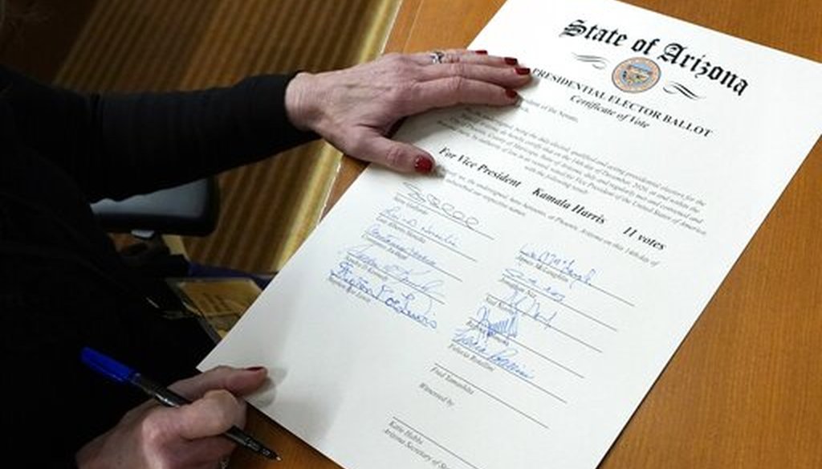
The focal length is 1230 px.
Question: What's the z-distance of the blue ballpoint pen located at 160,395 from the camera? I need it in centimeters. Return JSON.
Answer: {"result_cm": 76.2}

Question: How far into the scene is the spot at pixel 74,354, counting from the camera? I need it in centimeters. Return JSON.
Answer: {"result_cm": 83.6}

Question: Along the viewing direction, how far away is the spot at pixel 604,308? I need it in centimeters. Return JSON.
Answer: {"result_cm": 73.0}

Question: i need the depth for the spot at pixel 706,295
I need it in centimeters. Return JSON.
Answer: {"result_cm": 72.7}

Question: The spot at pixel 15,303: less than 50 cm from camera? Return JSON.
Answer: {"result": false}

